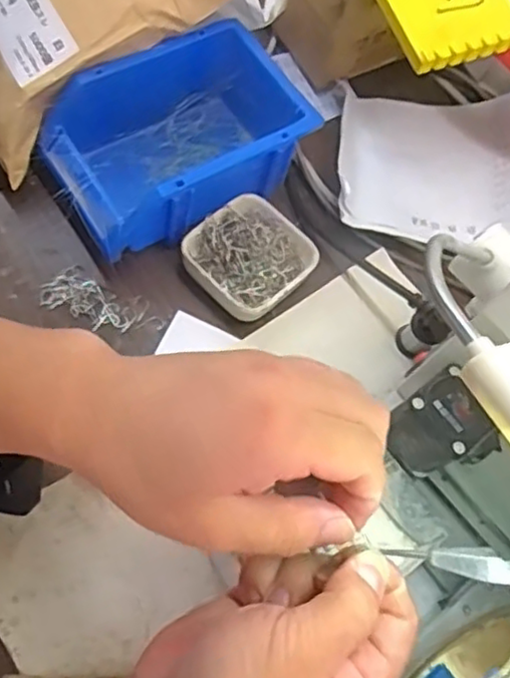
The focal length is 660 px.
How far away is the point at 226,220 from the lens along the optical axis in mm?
495

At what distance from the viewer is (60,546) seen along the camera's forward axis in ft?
1.355

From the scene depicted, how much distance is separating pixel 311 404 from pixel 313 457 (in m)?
0.021

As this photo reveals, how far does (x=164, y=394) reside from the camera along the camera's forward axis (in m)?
0.271

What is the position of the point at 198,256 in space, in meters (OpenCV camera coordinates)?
(-0.045, -0.063, 0.492)

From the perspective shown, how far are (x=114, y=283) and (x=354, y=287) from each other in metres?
0.185

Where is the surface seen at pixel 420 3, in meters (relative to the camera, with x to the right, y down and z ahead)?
(0.110, -0.229, 0.459)

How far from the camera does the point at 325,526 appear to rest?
28.2cm

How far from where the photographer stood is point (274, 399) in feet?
0.849

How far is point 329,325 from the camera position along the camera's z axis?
506 millimetres

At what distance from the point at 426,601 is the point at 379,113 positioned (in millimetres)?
394

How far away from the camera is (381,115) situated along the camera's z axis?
1.921 feet

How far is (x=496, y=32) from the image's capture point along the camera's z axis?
1.480 feet

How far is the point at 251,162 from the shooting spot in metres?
0.470

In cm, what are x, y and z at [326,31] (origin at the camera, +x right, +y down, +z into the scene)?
(5.6, -25.2, 54.2)
